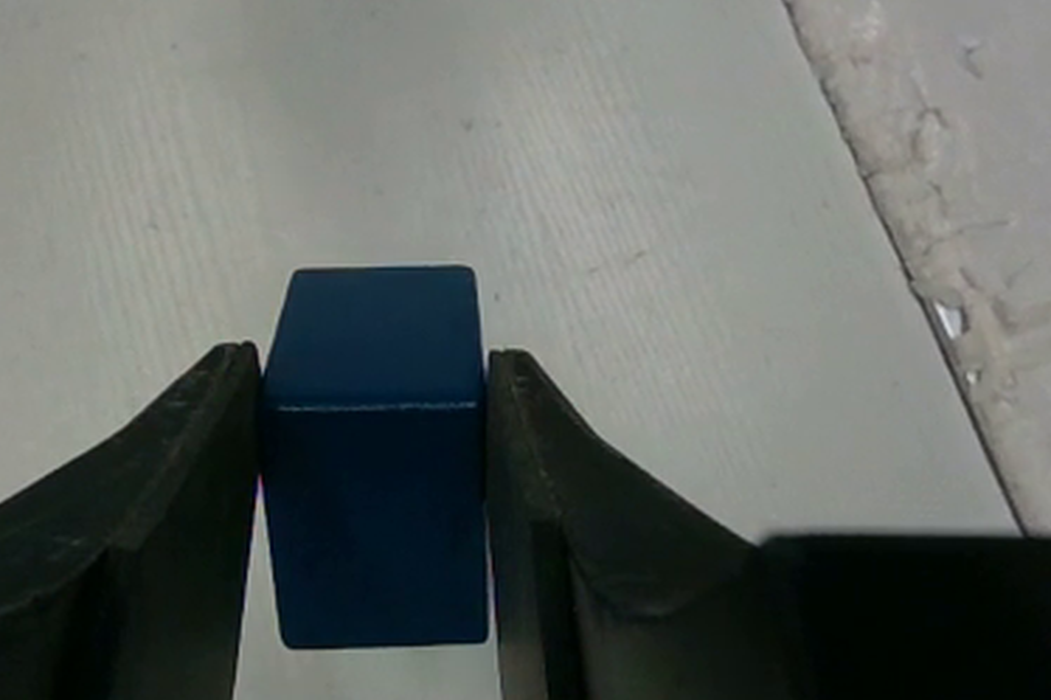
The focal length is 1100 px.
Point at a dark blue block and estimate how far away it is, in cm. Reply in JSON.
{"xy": [377, 364], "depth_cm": 14.7}
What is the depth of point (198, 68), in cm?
36.1
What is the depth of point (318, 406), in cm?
14.0
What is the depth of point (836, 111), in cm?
35.1
